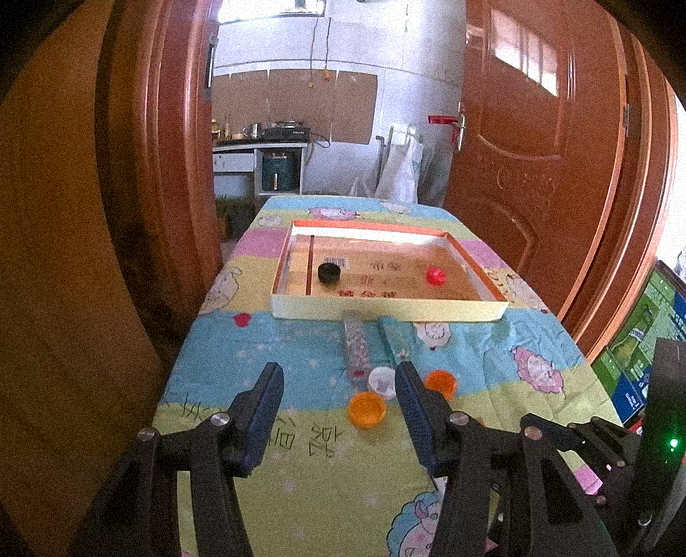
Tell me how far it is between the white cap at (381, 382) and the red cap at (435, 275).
20.3 cm
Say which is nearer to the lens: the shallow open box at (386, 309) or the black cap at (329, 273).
the shallow open box
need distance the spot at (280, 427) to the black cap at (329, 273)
20.8 cm
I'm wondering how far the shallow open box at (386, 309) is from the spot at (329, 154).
203.0 cm
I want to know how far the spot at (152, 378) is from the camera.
19.8 cm
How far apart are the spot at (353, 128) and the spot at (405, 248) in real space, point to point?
191.8 cm
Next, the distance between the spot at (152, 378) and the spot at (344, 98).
226.9 cm
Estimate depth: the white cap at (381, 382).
21.9 cm
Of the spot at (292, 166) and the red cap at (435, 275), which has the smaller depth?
the red cap at (435, 275)
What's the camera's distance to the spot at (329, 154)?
192.2 cm
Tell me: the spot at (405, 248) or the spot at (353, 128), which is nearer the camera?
the spot at (405, 248)
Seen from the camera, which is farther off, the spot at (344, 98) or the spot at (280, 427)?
the spot at (344, 98)
